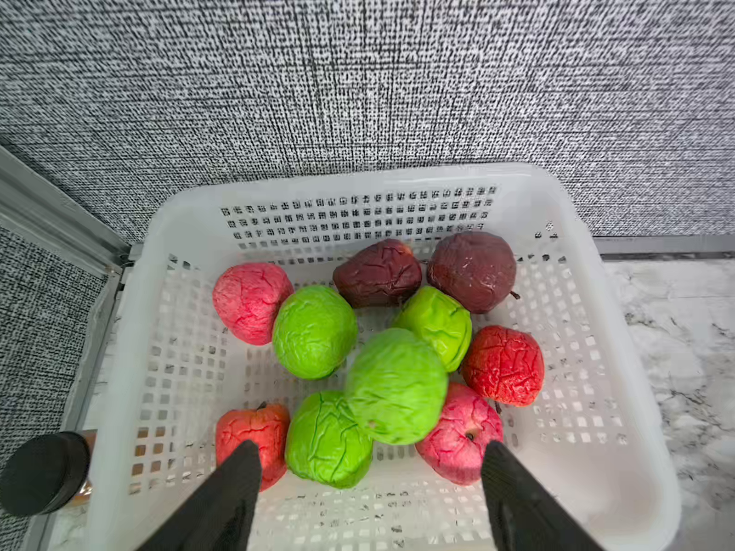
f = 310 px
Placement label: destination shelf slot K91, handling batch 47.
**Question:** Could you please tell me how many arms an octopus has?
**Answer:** Eight arms

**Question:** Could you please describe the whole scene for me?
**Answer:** A white plastic basket with a perforated base holds wrinkled, fruit-like items in green, red, pinkish and dark maroon. Two dark, blurry gripper fingers reach in from the bottom edge. Behind the basket is a grey textured panel, and a dark-capped object is partly visible at the left.

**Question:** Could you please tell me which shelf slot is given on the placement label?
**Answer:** The shelf slot given is K91.

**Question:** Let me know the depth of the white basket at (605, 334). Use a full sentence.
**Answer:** Along the camera's viewing axis, the white basket at (605, 334) is 0.219 meters out.

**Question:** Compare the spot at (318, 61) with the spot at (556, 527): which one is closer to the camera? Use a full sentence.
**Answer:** Of the two, the spot at (318, 61) and the spot at (556, 527), the one nearest the camera is the spot at (556, 527).

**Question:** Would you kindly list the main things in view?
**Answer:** Wrinkled fruits, basket, gripper fingers, dark-capped object, grey panel

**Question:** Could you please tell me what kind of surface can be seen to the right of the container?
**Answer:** A white and grey marble-patterned surface

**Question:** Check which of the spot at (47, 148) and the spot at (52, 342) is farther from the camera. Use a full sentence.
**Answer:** Looking at the spot at (47, 148) and the spot at (52, 342), the one further back is the spot at (52, 342).

